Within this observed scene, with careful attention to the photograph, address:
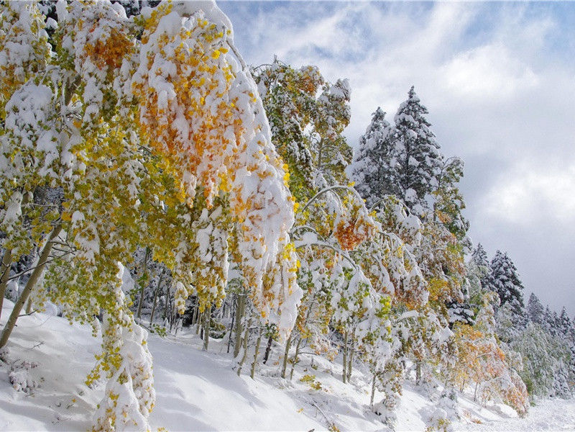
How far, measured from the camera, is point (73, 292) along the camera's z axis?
494 centimetres

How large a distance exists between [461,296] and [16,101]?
18717 millimetres

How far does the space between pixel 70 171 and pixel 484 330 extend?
2850cm

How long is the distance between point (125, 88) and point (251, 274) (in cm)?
178

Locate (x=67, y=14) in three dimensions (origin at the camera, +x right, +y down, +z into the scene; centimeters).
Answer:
(-222, -204, 371)

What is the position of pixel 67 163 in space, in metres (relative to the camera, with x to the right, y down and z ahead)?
(-1.93, -0.46, 3.21)

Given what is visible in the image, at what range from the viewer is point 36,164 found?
3186 millimetres

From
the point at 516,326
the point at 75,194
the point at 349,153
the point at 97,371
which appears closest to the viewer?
the point at 75,194

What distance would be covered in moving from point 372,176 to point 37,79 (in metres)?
19.9

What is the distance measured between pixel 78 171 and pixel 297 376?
34.6 feet

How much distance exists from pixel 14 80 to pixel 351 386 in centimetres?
1349

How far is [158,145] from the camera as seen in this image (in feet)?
7.70

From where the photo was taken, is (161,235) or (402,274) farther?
(402,274)

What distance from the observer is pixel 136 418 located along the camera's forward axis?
388cm

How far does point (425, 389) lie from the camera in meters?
19.4

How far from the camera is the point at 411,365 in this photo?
851 inches

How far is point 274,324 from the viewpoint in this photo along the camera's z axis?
876 centimetres

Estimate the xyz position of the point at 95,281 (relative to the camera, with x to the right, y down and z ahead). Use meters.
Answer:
(-1.84, 0.63, 3.52)

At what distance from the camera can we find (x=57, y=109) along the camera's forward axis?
3.39 metres

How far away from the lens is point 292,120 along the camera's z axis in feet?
24.6

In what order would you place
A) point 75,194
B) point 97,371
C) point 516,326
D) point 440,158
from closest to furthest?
point 75,194
point 97,371
point 440,158
point 516,326

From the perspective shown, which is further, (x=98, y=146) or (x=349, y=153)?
(x=349, y=153)

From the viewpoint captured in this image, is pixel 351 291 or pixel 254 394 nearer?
pixel 351 291
